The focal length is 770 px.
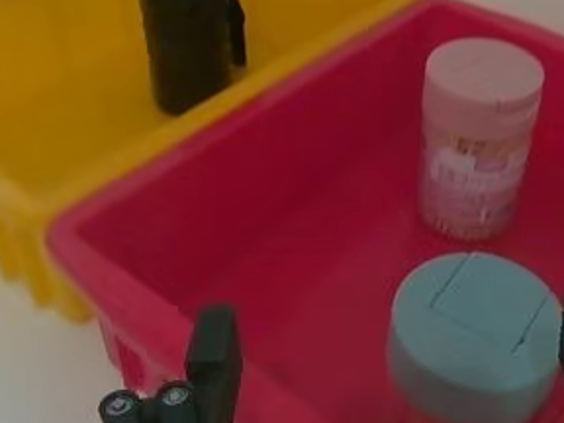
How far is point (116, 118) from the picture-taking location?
1.394 feet

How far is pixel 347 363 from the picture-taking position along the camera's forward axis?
0.998ft

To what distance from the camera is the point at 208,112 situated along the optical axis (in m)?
0.31

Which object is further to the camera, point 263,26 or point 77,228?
point 263,26

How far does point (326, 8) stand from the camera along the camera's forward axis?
436 mm

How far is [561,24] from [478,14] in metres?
0.11

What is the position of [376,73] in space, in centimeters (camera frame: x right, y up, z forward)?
(4.6, 6.7, 36.6)

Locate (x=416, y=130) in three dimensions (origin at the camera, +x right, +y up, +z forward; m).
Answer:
(0.072, 0.044, 0.406)

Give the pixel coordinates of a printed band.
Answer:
(478,187)

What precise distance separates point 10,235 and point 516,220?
0.718 ft

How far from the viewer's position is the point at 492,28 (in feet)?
1.20

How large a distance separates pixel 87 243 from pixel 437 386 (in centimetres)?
13.3

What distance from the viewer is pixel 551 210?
360mm

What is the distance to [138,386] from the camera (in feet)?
0.95

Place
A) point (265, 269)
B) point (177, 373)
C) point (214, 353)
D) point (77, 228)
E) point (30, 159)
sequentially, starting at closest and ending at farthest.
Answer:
point (214, 353) < point (177, 373) < point (77, 228) < point (265, 269) < point (30, 159)

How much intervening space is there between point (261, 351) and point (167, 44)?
0.556ft

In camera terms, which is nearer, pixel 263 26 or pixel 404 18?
pixel 404 18

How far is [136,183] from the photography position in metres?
0.28
